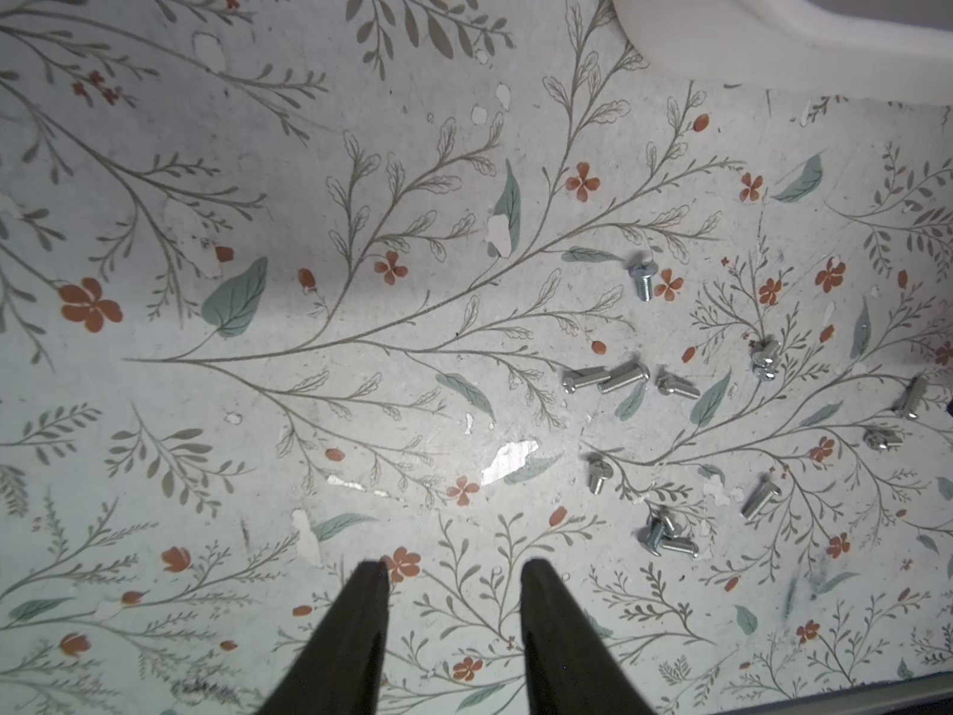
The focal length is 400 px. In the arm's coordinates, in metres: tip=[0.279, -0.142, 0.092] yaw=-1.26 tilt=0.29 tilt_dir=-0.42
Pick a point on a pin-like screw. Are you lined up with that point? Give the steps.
Pin-like screw: pixel (908, 410)
Spot straight below the gripper: (423, 424)
Error right in the image ≈ 0.279 m
Error up in the image ≈ -0.014 m, ignoring height (the point only appears above the landing spot because of the viewpoint)
Image right, in the arm's axes = (cos(yaw), sin(yaw)) = (cos(-1.26), sin(-1.26)) = (0.306, -0.952)
Image up, in the arm's axes = (-sin(yaw), cos(yaw)) = (0.952, 0.306)
Move = error right · image right + error up · image up = 0.279 · (0.306, -0.952) + (-0.014) · (0.952, 0.306) = (0.072, -0.270) m
Goal = tip + move = (0.279, -0.142) + (0.072, -0.270) = (0.351, -0.412) m
Length of the move = √(0.072² + (-0.270)²) = 0.279 m
Lined up (within 0.02 m)? 0.279 ≥ 0.02, so no
